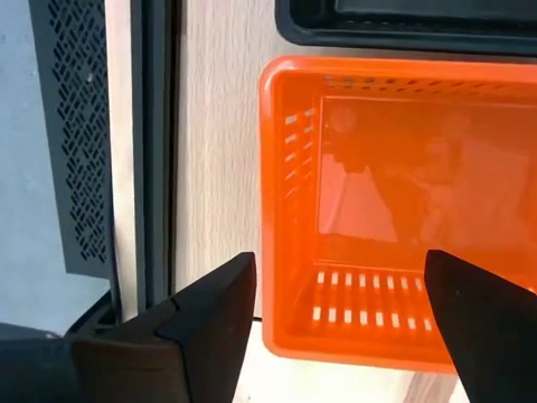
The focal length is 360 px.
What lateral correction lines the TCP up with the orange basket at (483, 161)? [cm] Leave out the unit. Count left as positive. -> -8.2
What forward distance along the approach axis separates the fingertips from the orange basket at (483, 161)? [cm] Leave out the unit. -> 8.8
